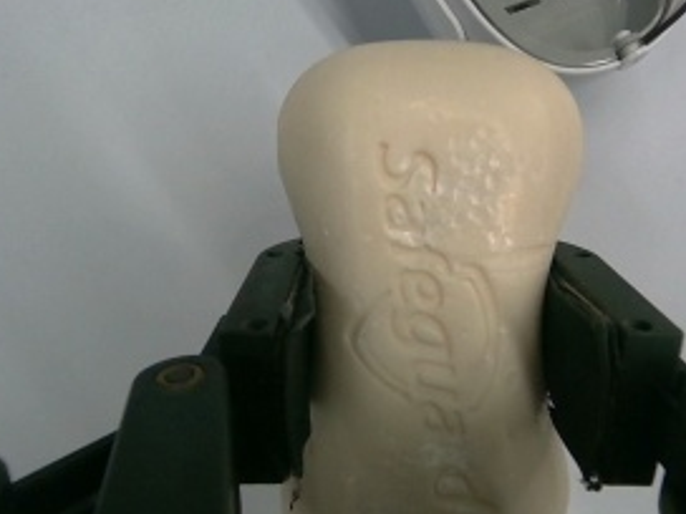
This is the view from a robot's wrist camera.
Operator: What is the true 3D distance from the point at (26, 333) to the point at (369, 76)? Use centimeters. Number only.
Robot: 15.4
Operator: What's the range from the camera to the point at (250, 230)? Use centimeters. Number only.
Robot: 18.9
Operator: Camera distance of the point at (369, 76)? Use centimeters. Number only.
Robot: 8.1
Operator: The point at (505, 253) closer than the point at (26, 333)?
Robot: yep
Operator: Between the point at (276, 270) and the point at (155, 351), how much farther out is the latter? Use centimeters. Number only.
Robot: 9.4
